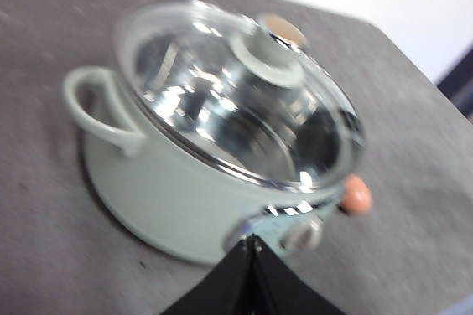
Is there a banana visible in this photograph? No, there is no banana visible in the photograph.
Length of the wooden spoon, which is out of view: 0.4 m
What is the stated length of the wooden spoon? 0.4 m
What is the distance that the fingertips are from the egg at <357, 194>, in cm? 39.3
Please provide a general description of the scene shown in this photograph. A pale green pot with a transparent lid stands on a dark grey surface, and a small reddish-brown rounded object is partly visible behind it on the right. The black tips of a gripper extend into view from the bottom edge. The image is somewhat blurred.
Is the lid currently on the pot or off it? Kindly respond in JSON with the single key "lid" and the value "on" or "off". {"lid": "on"}
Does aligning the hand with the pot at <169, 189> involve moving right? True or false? false
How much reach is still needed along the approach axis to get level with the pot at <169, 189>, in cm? 13.8
